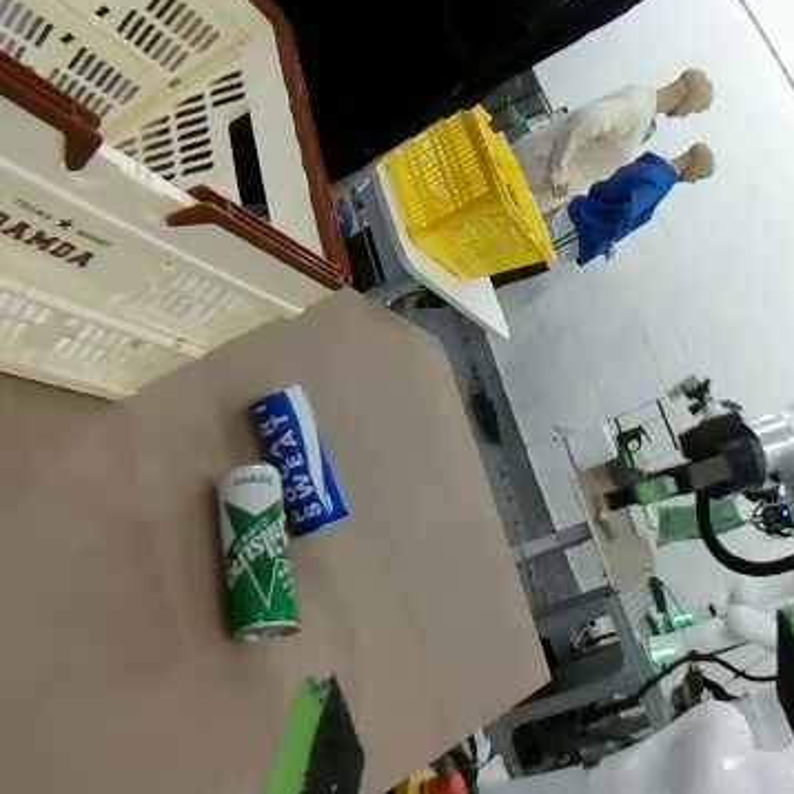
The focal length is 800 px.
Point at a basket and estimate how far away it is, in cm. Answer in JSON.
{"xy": [460, 185], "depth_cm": 139.2}
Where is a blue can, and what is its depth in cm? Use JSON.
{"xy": [293, 446], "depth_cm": 69.6}
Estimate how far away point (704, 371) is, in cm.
387.2
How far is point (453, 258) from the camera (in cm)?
141.8
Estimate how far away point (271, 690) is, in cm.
59.4
